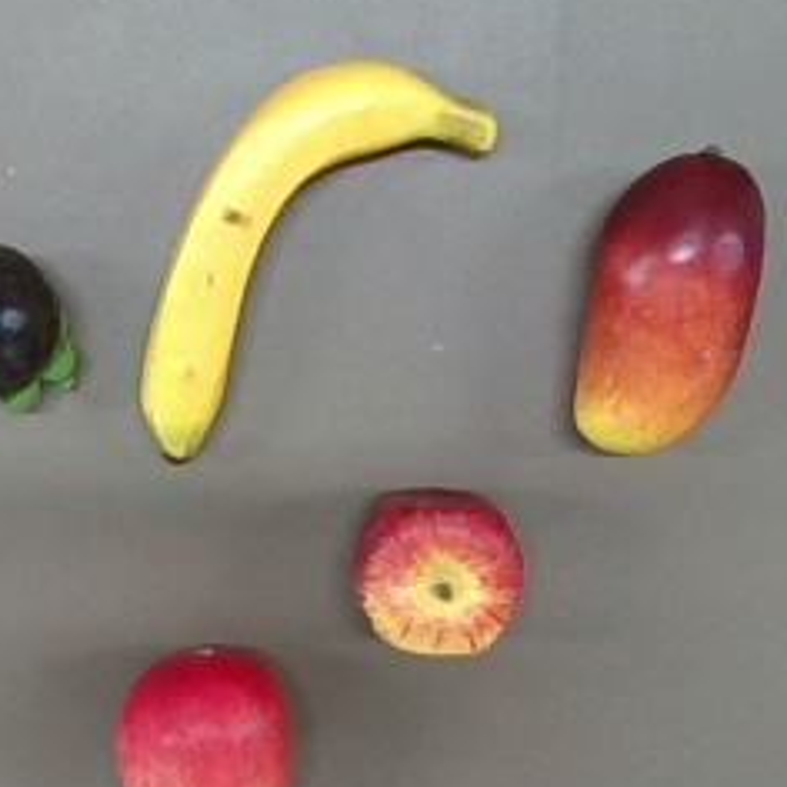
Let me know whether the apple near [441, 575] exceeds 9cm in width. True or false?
False.

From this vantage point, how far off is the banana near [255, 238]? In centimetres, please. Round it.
Maybe 51cm.

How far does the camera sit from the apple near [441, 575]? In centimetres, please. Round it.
Around 50cm.

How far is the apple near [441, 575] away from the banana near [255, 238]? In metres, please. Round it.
~0.15m

